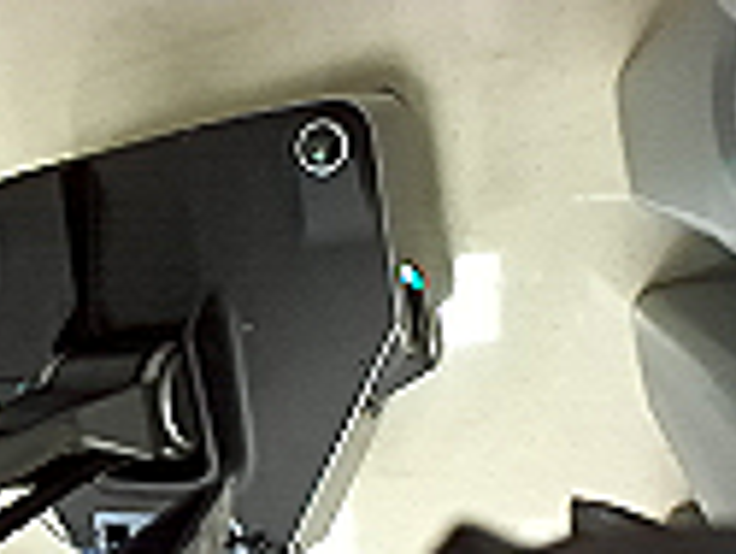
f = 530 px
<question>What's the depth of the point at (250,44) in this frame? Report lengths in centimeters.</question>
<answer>84 centimeters</answer>
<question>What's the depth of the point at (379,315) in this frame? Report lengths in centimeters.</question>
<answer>55 centimeters</answer>
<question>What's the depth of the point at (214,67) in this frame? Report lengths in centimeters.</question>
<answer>86 centimeters</answer>
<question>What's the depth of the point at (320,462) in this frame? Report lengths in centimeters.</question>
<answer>57 centimeters</answer>
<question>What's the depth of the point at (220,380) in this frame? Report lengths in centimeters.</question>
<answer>59 centimeters</answer>
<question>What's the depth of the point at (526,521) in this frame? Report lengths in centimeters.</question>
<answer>87 centimeters</answer>
